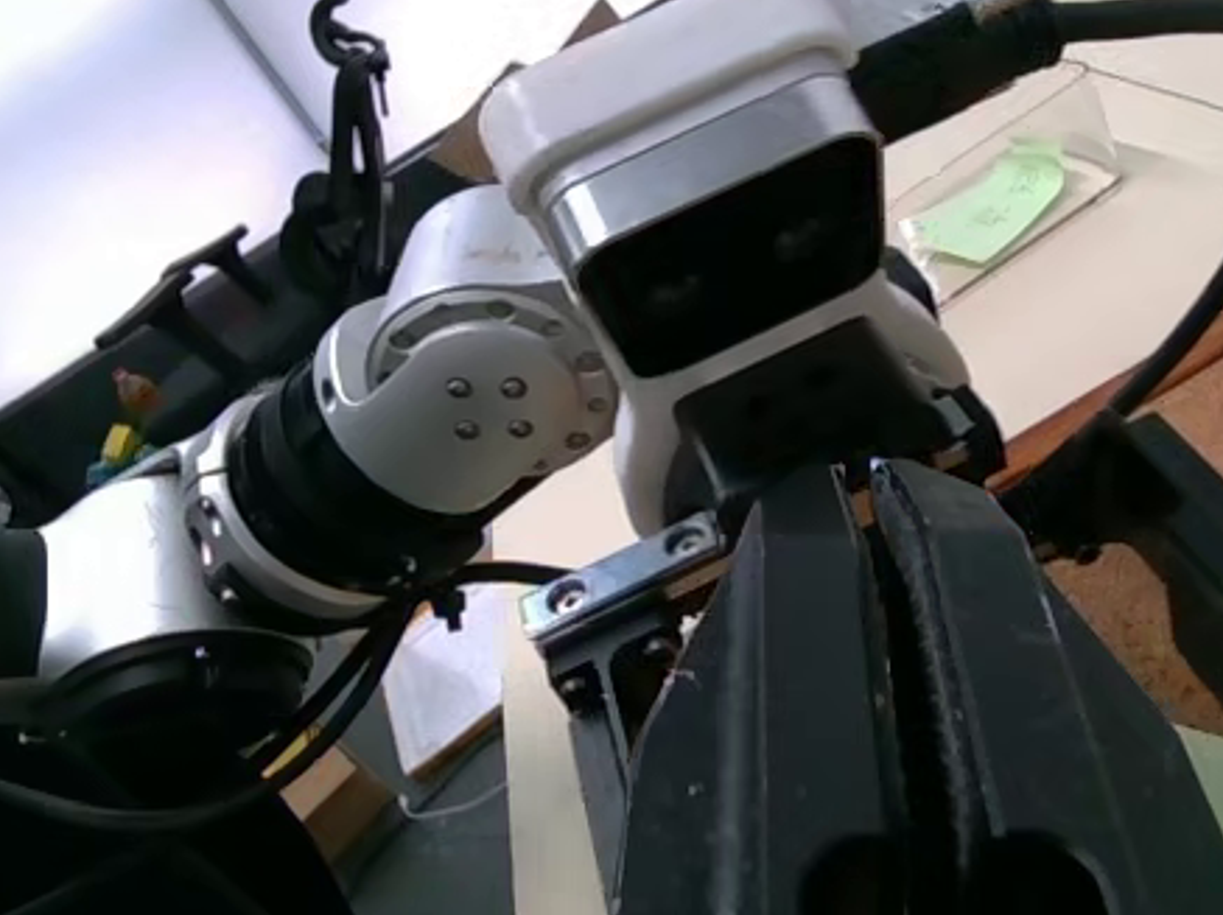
Along whichever side is longest, how long is the pale green note? A rough figure will do.
Answer:
7 cm
At what distance from the camera does the pale green note appear? A rough figure will do.
Answer:
50 cm
